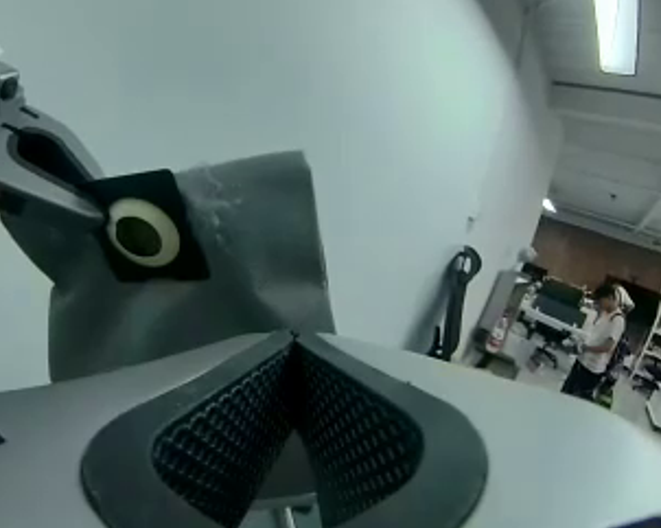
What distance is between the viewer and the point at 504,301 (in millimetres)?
2547

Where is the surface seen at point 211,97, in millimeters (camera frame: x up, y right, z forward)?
(330, -243, 580)

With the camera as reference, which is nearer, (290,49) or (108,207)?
(108,207)

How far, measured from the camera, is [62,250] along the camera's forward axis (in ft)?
0.68

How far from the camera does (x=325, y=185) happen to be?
90.6 centimetres

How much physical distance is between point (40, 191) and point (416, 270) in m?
1.47

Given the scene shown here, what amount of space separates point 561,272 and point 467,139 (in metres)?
5.77

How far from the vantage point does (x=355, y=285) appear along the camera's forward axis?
4.029ft

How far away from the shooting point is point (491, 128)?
150.7 cm

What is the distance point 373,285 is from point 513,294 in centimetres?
186.1

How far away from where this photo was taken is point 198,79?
0.55m

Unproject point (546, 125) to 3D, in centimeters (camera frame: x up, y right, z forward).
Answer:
(98.3, 173.7, 223.2)

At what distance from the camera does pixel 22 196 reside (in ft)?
0.51

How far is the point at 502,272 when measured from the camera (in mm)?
2597

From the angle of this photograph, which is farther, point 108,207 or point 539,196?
point 539,196

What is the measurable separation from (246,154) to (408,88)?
0.62m
